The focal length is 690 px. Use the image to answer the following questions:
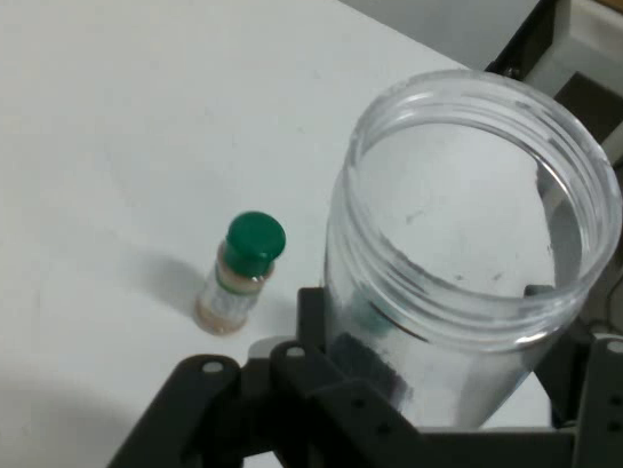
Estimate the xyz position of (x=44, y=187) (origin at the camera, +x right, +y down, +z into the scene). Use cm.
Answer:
(-19.4, -3.4, 50.7)

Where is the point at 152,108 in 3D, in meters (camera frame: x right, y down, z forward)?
(-0.134, -0.106, 0.588)

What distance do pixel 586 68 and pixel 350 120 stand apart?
2.082ft

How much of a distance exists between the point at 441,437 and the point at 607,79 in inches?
45.34

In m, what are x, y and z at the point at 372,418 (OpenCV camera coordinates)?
(0.010, 0.030, 0.113)

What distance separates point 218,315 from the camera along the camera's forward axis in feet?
1.538

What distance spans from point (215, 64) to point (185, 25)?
52mm

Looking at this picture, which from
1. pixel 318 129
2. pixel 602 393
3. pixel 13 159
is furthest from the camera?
pixel 318 129

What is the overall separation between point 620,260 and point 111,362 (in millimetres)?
1314

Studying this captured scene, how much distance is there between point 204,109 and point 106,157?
0.346 ft

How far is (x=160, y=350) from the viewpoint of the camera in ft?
1.533

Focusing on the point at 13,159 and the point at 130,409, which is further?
the point at 13,159

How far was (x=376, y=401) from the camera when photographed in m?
0.119

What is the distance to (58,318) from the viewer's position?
17.94 inches

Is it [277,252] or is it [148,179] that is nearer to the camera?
[277,252]

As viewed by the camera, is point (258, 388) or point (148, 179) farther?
point (148, 179)

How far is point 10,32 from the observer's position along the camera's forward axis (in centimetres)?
57.9

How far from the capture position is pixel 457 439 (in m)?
0.118

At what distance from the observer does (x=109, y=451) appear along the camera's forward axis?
1.380 ft

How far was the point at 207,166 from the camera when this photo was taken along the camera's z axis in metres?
0.573

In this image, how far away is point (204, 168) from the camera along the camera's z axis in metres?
0.570

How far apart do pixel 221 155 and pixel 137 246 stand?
4.75 inches

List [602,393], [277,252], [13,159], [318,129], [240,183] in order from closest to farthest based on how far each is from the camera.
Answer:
[602,393] < [277,252] < [13,159] < [240,183] < [318,129]
